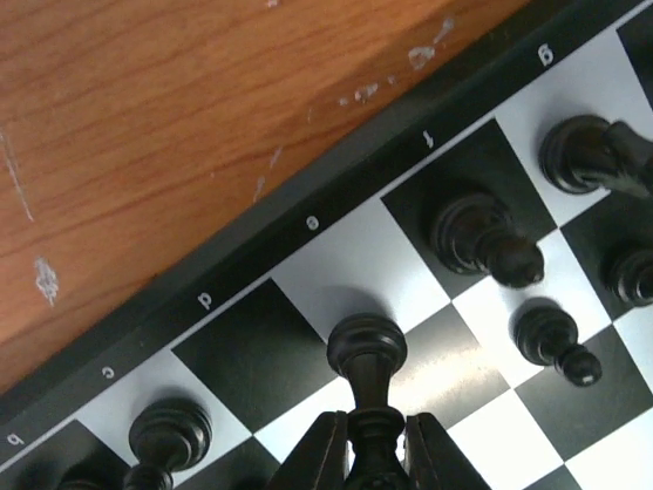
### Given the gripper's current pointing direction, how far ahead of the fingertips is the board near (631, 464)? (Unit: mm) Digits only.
28

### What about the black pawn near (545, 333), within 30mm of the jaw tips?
nope

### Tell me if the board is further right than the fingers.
yep

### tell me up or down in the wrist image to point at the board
down

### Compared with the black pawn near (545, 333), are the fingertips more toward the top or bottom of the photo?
bottom

